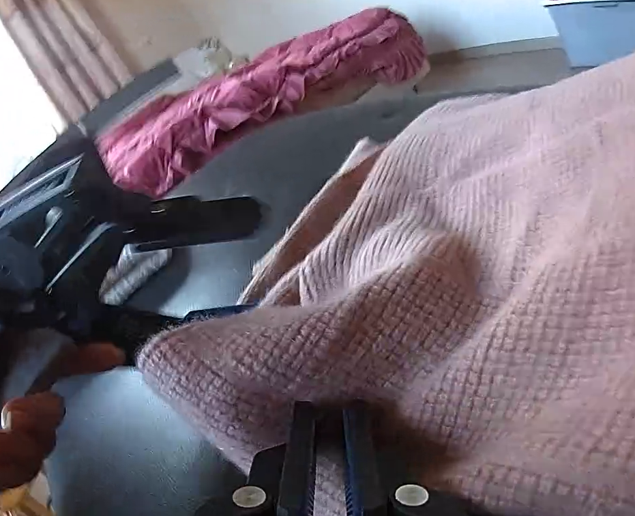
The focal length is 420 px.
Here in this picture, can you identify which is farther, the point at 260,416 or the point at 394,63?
the point at 394,63

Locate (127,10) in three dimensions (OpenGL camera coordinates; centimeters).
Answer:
(-154.4, 208.4, -276.8)

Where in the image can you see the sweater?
(568,287)

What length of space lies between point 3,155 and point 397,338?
10.608ft

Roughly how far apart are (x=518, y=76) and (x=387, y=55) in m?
0.705

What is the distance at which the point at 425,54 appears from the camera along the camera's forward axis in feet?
6.181

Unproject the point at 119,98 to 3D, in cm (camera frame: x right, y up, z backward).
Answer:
(-147.6, 123.8, -276.4)

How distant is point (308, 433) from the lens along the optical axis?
0.091 m

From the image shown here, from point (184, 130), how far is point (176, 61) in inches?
95.52

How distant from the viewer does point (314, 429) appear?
0.312 ft

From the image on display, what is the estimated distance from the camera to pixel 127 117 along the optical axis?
8.851 ft

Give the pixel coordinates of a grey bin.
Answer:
(603, 21)

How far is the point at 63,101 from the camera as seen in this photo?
2.513 meters

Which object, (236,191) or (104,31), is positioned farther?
(104,31)

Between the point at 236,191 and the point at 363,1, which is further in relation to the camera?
the point at 363,1

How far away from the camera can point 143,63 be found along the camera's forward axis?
2.936 meters

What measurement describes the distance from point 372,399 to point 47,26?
139.16 inches

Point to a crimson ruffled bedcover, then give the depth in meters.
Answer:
(256, 89), 1.235 meters

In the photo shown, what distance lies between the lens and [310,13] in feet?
8.865

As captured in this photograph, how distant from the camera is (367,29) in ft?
5.315
